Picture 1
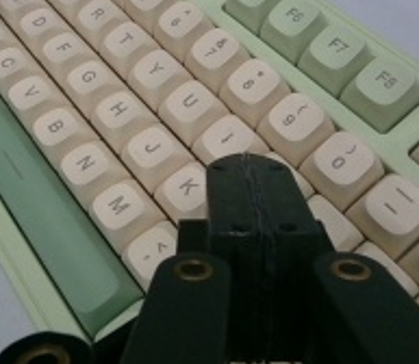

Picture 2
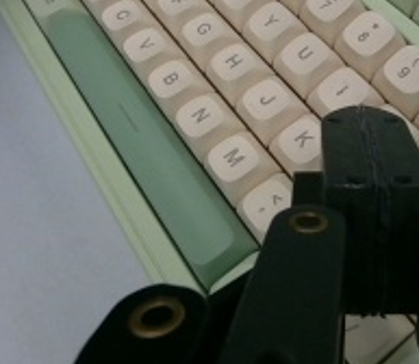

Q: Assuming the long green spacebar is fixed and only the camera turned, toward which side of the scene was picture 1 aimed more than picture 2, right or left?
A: Right.
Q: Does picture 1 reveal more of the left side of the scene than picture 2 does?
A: No.
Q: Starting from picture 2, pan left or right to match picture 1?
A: Right.
